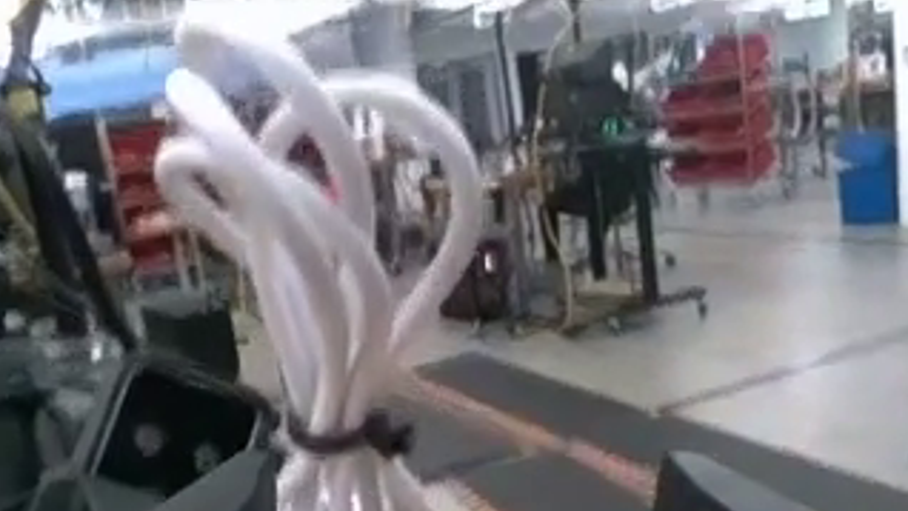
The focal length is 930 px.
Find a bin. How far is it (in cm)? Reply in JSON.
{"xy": [869, 147], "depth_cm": 553.8}
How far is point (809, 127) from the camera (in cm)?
573.0
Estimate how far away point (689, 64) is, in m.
5.465
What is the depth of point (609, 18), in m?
5.511
